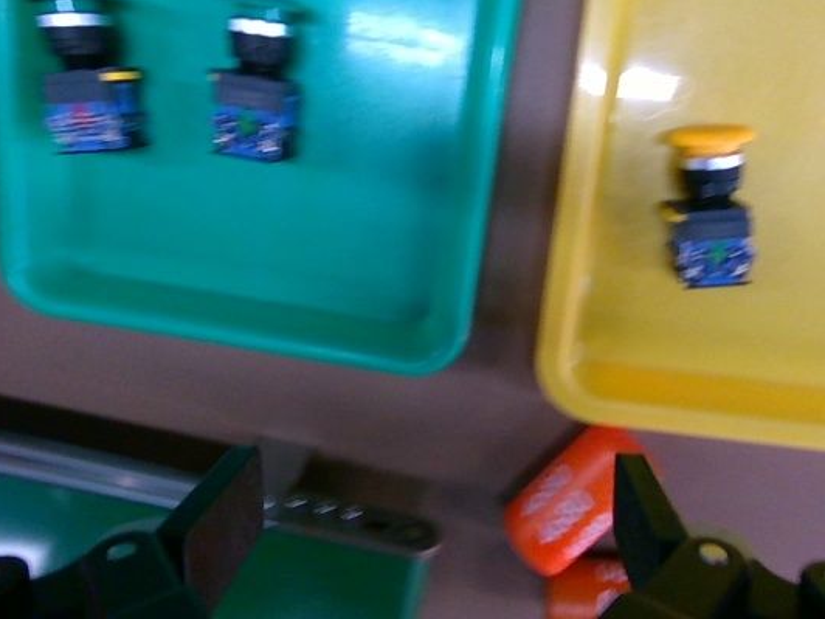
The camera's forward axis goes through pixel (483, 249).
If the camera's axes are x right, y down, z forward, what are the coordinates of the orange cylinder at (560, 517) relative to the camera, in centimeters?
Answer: (4.3, 14.7, 32.8)
